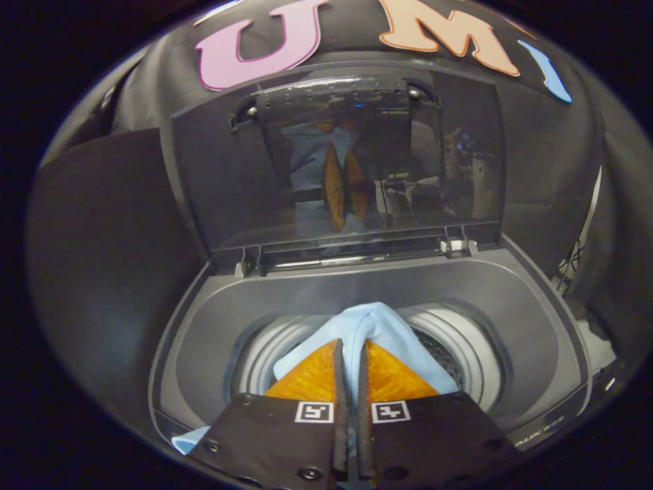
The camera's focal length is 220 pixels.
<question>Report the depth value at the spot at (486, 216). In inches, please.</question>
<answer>The camera sees the spot at (486, 216) at a depth of 8.2 in.</answer>
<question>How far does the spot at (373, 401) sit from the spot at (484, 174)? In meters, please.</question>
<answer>The distance separating the spot at (484, 174) and the spot at (373, 401) is roughly 0.252 m.</answer>
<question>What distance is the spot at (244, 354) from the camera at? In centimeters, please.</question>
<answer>The camera is separated from the spot at (244, 354) by 22.2 cm.</answer>
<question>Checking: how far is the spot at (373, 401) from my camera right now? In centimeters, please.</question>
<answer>Relative to the camera, the spot at (373, 401) sits at a depth of 6.5 cm.</answer>
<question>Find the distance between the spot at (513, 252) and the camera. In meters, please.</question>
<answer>The spot at (513, 252) has a depth from the camera of 0.188 m.</answer>
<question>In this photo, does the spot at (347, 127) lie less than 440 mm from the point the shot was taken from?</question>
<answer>Yes.</answer>
